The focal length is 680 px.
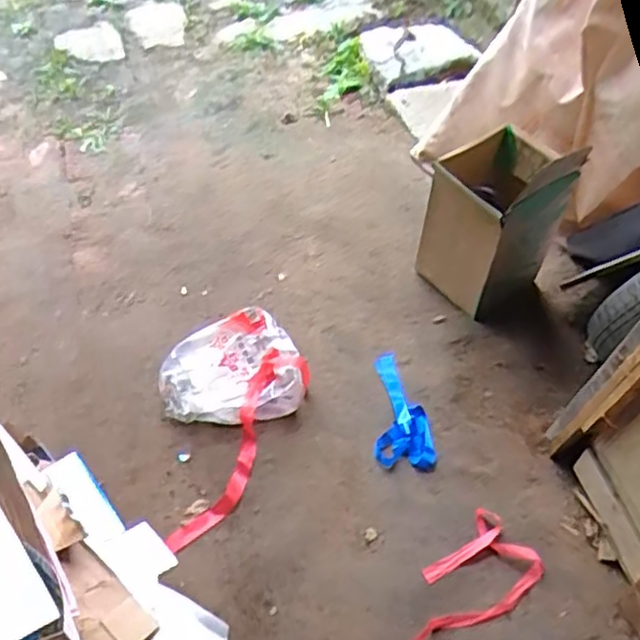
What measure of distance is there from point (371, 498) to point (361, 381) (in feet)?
0.889

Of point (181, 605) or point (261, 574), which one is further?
point (261, 574)

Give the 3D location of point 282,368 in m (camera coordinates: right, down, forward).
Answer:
(-0.078, 0.099, 1.396)

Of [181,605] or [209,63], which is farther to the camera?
[209,63]

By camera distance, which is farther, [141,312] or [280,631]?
[141,312]

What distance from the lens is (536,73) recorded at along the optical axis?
1660 millimetres

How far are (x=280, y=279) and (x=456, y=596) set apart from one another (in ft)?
2.718

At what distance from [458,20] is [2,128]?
1.614 metres

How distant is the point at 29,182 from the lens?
1.916 metres

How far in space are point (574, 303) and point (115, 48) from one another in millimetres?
1728

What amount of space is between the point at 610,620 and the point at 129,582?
32.49 inches

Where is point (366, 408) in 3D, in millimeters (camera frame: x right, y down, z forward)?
(98, 187, 1438)

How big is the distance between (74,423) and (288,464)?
0.442m

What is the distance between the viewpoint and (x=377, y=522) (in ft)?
4.200

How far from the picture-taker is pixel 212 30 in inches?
91.65

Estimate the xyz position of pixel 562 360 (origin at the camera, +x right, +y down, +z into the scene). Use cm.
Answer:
(56.3, 9.4, 157.8)

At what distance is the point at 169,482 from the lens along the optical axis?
1320 mm

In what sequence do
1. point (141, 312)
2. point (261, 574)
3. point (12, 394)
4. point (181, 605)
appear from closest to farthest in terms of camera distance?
point (181, 605)
point (261, 574)
point (12, 394)
point (141, 312)

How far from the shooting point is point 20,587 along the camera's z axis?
102.5 centimetres

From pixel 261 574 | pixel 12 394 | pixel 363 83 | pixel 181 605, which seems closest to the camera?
pixel 181 605

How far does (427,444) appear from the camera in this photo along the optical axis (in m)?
1.379

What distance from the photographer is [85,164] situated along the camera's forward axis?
6.421 feet

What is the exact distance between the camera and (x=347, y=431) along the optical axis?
1.401 m
